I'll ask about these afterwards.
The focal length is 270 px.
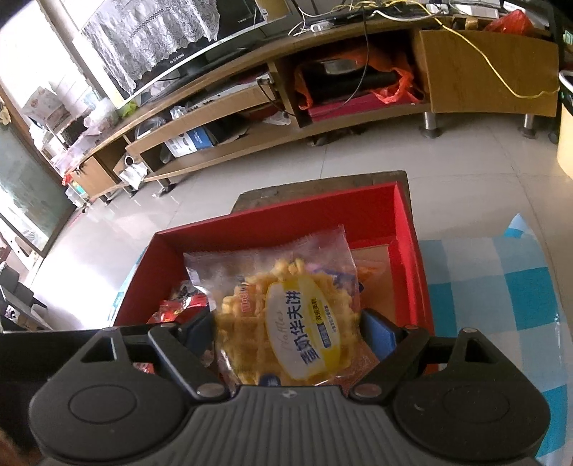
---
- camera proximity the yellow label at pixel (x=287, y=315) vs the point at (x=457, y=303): the yellow label at pixel (x=287, y=315)
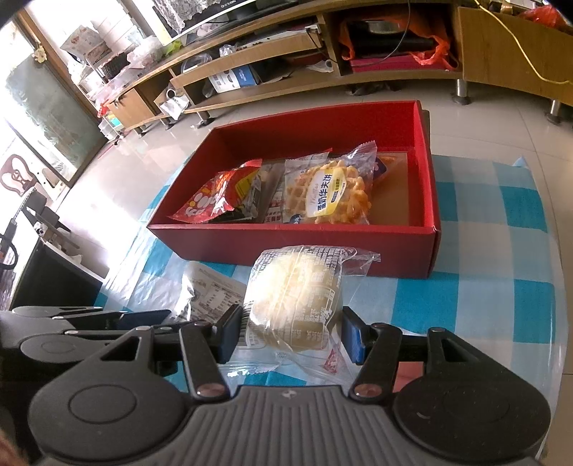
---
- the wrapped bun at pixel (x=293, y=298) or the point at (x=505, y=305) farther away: the point at (x=505, y=305)
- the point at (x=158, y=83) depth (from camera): 115.8 cm
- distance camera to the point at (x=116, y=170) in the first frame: 108.7 cm
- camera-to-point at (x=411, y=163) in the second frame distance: 27.5 cm
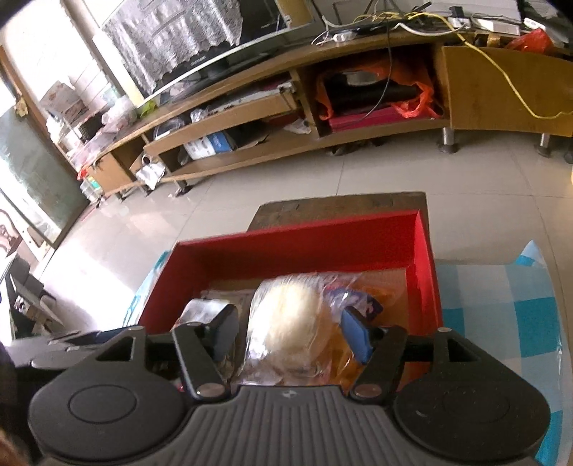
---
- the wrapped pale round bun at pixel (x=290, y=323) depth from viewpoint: 16.1 cm
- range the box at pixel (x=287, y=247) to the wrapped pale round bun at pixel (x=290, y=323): 12.1 cm
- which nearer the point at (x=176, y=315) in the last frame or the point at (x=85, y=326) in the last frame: the point at (x=176, y=315) in the last frame
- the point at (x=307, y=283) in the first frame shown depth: 12.6 cm
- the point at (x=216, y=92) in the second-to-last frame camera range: 103.0 cm
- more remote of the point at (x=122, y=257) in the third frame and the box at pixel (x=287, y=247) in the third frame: the point at (x=122, y=257) in the third frame
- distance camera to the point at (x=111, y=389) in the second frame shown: 4.7 cm
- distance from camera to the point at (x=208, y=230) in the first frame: 27.8 cm
